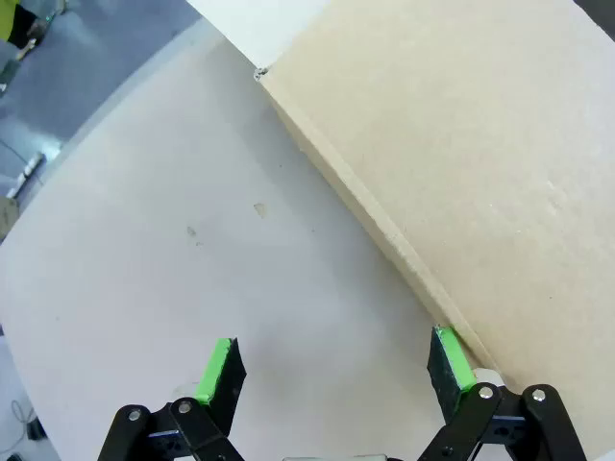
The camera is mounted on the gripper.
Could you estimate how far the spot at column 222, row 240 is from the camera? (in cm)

26.4 cm

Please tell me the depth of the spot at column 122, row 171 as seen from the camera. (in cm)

29.5 cm

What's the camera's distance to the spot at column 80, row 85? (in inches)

59.1 in

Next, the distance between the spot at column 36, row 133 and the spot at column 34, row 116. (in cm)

15.8 cm

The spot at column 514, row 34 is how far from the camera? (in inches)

3.9 in

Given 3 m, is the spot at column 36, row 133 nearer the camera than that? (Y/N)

Y

